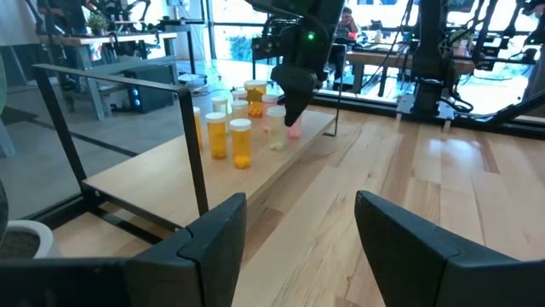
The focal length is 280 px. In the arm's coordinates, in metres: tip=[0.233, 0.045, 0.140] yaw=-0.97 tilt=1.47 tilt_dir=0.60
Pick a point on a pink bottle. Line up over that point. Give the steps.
Pink bottle: at (295, 129)
Going straight down, the gripper lands: below the image
Offset right in the image ~ 0.027 m
Offset up in the image ~ 0.360 m
Image right, in the arm's axes = (cos(yaw), sin(yaw)) = (cos(-0.97), sin(-0.97)) = (0.565, -0.825)
Image up, in the arm's axes = (-sin(yaw), cos(yaw)) = (0.825, 0.565)
Move = offset right * image right + offset up * image up = 0.027 * (0.565, -0.825) + 0.360 * (0.825, 0.565) = (0.312, 0.181) m
Target = tip + move = (0.233, 0.045) + (0.312, 0.181) = (0.545, 0.226) m
Distance to move = sqrt(0.312**2 + 0.181**2) = 0.361 m
Already lined up (within 0.02 m)? 0.361 >= 0.02, so no
